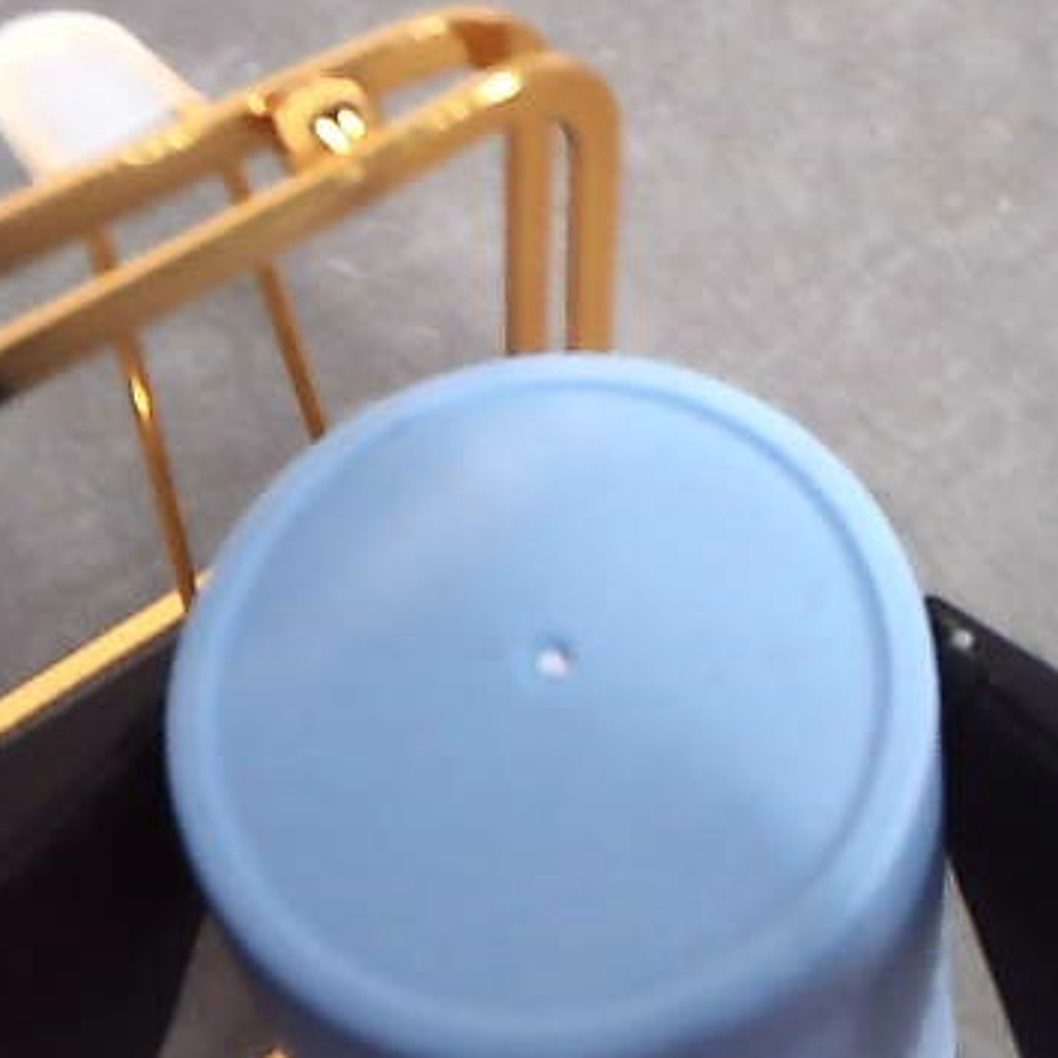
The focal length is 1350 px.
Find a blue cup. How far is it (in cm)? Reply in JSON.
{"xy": [554, 688], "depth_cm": 9.4}
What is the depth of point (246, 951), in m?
0.086
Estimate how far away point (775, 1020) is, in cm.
8.3
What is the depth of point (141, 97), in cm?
15.7
